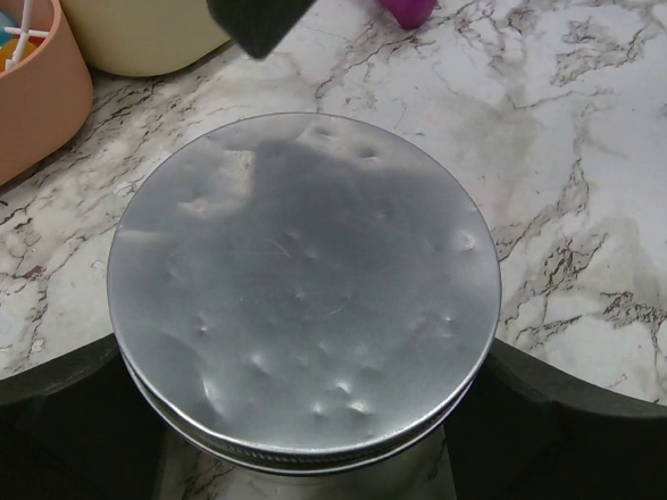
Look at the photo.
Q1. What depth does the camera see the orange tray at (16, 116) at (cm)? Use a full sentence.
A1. The z-distance from the camera to the orange tray at (16, 116) is 15.4 centimeters.

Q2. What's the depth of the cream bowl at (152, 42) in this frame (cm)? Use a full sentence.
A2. The z-distance from the camera to the cream bowl at (152, 42) is 19.0 centimeters.

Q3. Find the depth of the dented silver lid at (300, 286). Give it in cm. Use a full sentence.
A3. The dented silver lid at (300, 286) appears at a camera distance of 8.9 centimeters.

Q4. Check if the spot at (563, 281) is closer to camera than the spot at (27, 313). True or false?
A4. false

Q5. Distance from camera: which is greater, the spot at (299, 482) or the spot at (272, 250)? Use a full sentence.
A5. Of the spot at (299, 482) and the spot at (272, 250), the more remote from the camera is the spot at (299, 482).

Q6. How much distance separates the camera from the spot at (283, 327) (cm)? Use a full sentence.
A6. The scene depth at the spot at (283, 327) is 8.5 centimeters.

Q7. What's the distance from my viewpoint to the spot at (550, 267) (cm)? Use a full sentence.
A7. The range from the camera to the spot at (550, 267) is 17.7 centimeters.

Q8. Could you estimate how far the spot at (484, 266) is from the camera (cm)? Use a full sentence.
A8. The spot at (484, 266) is at a depth of 9.4 centimeters.

